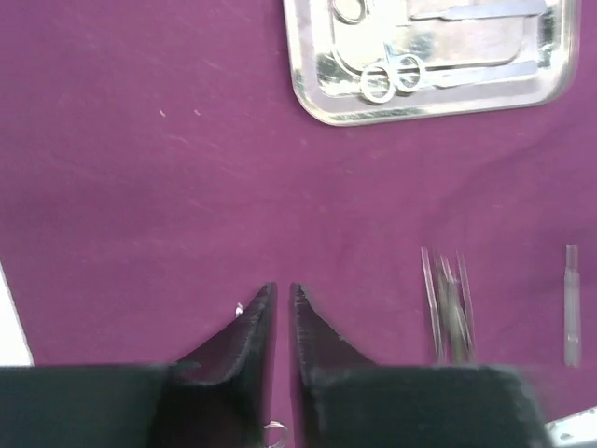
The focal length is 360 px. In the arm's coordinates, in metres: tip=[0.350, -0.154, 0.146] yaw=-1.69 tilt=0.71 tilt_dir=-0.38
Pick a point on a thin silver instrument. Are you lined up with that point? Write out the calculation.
Thin silver instrument: at (571, 274)
Spot straight below the gripper: (253, 232)
Error right in the image ~ 0.314 m
Error up in the image ~ -0.054 m
Image right, in the arm's axes = (cos(yaw), sin(yaw)) = (cos(-1.69), sin(-1.69)) = (-0.119, -0.993)
Image up, in the arm's axes = (-sin(yaw), cos(yaw)) = (0.993, -0.119)
Move = error right * image right + error up * image up = 0.314 * (-0.119, -0.993) + (-0.054) * (0.993, -0.119) = (-0.091, -0.305) m
Goal = tip + move = (0.350, -0.154) + (-0.091, -0.305) = (0.259, -0.459) m
Distance to move = sqrt((-0.091)**2 + (-0.305)**2) = 0.318 m
Lined up (within 0.02 m)? 0.318 >= 0.02, so no
